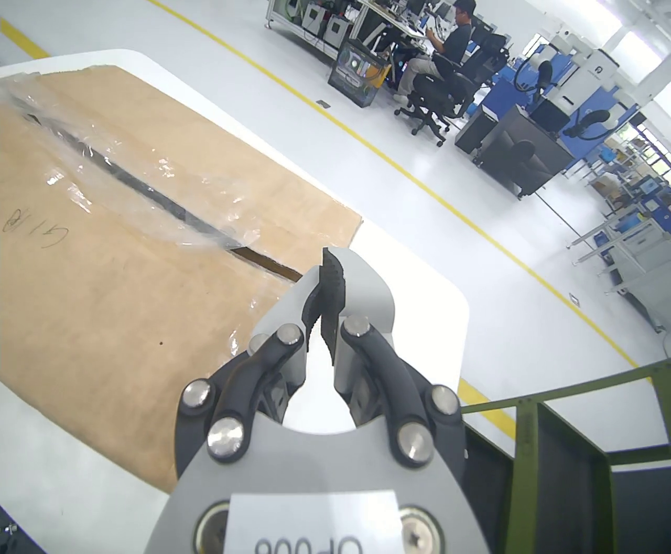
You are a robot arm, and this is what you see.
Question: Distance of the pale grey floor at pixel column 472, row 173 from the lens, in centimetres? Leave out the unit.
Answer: 306.4

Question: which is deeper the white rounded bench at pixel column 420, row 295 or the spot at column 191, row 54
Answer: spot at column 191, row 54

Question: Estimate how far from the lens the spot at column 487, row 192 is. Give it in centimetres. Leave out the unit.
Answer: 293.0

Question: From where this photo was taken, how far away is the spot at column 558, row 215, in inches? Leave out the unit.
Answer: 142.5

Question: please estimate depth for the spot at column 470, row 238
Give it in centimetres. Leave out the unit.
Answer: 214.4

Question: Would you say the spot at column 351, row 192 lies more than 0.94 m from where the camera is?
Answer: yes

